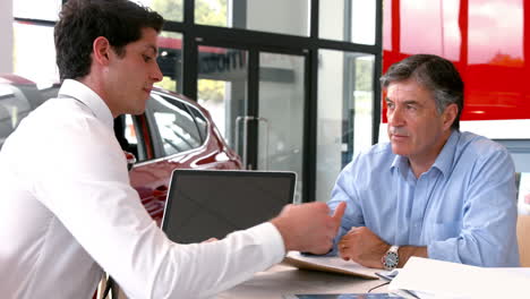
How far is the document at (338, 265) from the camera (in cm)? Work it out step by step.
Edge pixels: (284, 257), (379, 272)
True size ≈ 24.8 cm
Apparent size = √((379 − 284)² + (272 − 257)²) = 96 px
Focal length ≈ 690 px
Depth = focal length × true size ÷ apparent size = 690 × 24.8 ÷ 96 = 178.2 cm
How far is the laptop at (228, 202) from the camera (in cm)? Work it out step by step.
Edge pixels: (165, 200), (292, 202)
True size ≈ 36.2 cm
Apparent size = √((292 − 165)² + (202 − 200)²) = 127 px
Depth = focal length × true size ÷ apparent size = 690 × 36.2 ÷ 127 = 196.7 cm
